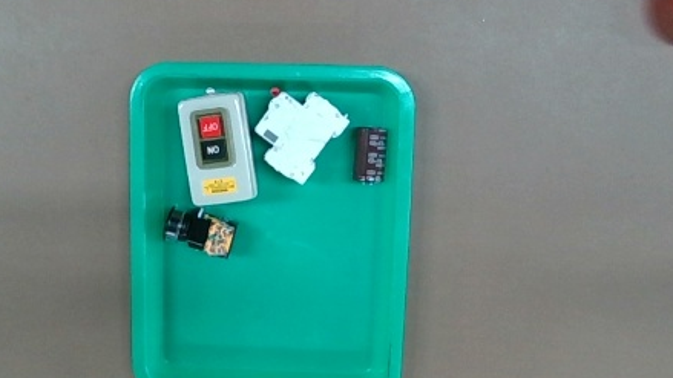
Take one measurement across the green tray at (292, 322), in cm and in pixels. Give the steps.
True size ≈ 26.3 cm
Edges: (131, 230), (409, 239)
Apparent size = sqrt((409 - 131)^2 + (239 - 230)^2) = 278 px
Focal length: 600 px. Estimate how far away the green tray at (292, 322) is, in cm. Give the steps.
Depth = focal length * true size / apparent size = 600 * 26.3 / 278 = 56.8 cm
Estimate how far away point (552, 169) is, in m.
0.572
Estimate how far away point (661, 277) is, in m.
0.580
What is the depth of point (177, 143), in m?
0.579
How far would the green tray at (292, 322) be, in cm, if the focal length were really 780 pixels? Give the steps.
Depth = focal length * true size / apparent size = 780 * 26.3 / 278 = 73.8 cm
